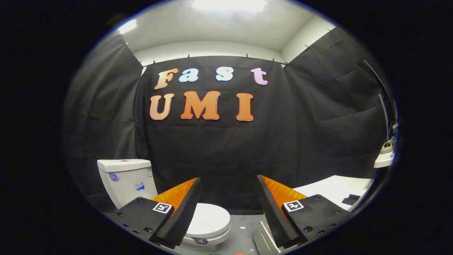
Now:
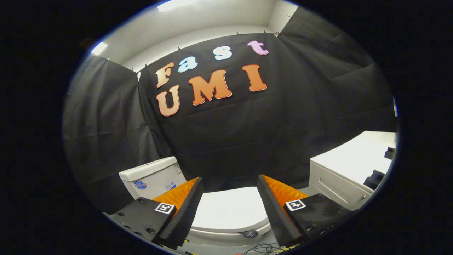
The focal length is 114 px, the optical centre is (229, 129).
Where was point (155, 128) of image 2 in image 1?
[139, 127]
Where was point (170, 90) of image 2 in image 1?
[165, 96]
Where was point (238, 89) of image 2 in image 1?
[226, 114]
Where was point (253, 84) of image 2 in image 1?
[241, 113]
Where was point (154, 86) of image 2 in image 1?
[152, 87]
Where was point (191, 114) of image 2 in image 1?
[176, 125]
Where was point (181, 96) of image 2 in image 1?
[172, 106]
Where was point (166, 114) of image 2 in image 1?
[154, 118]
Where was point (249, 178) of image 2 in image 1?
[212, 198]
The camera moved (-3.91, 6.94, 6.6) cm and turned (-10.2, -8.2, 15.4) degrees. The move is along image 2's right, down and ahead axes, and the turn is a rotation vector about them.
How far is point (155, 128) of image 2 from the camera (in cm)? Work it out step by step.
In image 1: (139, 127)
Lens distortion: too large to triangulate
Depth by eye ≈ 132.6 cm
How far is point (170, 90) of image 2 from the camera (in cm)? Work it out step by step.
In image 1: (165, 96)
Lens distortion: too large to triangulate
Depth by eye ≈ 125.6 cm
